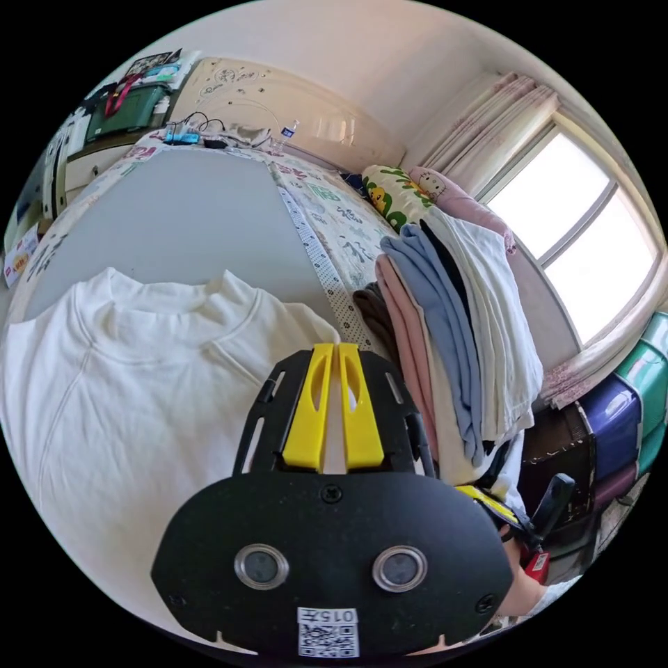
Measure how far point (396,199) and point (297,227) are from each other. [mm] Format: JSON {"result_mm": 1115}
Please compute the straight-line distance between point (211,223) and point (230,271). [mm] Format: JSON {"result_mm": 166}
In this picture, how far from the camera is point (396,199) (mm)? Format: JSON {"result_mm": 1157}
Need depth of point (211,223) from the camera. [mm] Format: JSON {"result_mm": 321}
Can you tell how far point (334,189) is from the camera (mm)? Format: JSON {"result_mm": 1018}
